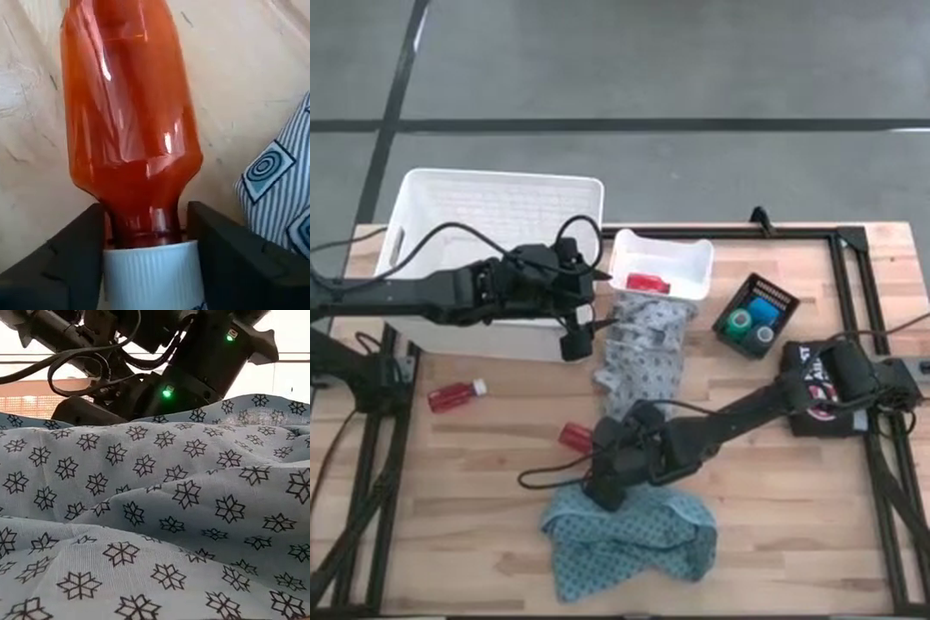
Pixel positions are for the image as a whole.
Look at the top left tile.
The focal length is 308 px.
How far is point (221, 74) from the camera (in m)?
0.117
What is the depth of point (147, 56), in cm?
9.1
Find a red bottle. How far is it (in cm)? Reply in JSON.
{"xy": [125, 112], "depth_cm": 8.9}
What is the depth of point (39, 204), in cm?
10.8
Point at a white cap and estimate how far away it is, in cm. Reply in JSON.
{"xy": [148, 277], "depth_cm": 8.4}
